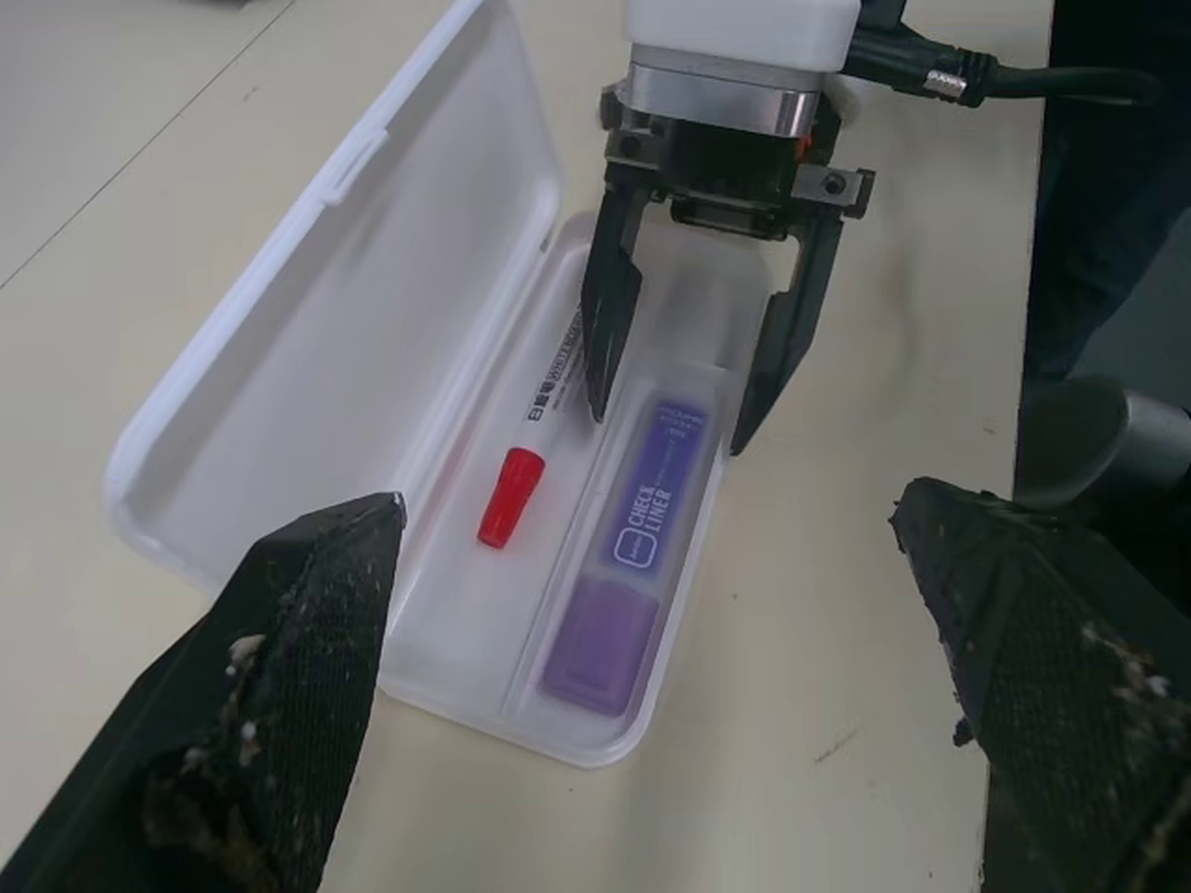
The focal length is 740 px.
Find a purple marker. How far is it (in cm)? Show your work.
Location: (626, 581)
Edge pixels: (579, 702), (694, 406)
Size in pixels = sqrt((694 - 579)^2 + (702 - 406)^2) = 318 px
Actual size: about 10.1 cm
Distance from the camera = focal length * actual size / size in pixels = 740 * 10.1 / 318 = 23.5 cm
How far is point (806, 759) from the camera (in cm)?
21.3
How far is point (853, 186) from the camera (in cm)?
19.7
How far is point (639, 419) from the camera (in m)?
0.26
